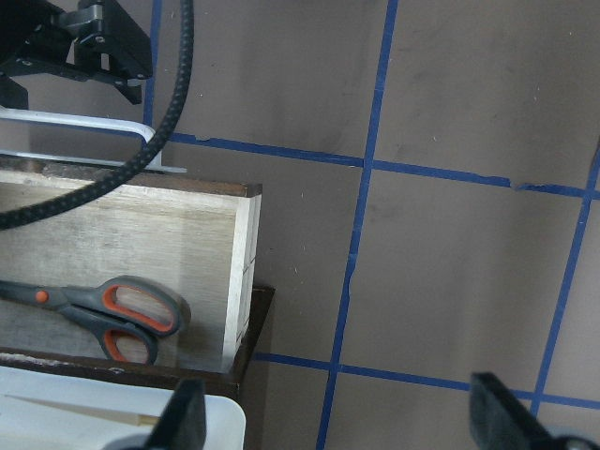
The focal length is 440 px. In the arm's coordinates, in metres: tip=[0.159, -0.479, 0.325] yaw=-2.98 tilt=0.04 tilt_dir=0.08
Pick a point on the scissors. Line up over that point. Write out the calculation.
Scissors: at (127, 311)
Going straight down, the gripper lands at: (327, 248)
Gap right in the picture: about -0.170 m
Gap up in the picture: about -0.031 m
Picture right, in the arm's axes = (cos(yaw), sin(yaw)) = (cos(-2.98), sin(-2.98)) = (-0.987, -0.161)
Picture up, in the arm's axes = (-sin(yaw), cos(yaw)) = (0.161, -0.987)
Move = gap right * picture right + gap up * picture up = -0.170 * (-0.987, -0.161) + (-0.031) * (0.161, -0.987) = (0.163, 0.058) m
Target = tip + move = (0.159, -0.479) + (0.163, 0.058) = (0.322, -0.421) m
Distance to move = sqrt(0.163^2 + 0.058^2) = 0.173 m
Lined up already (within 0.02 m)? 0.173 >= 0.02, so no
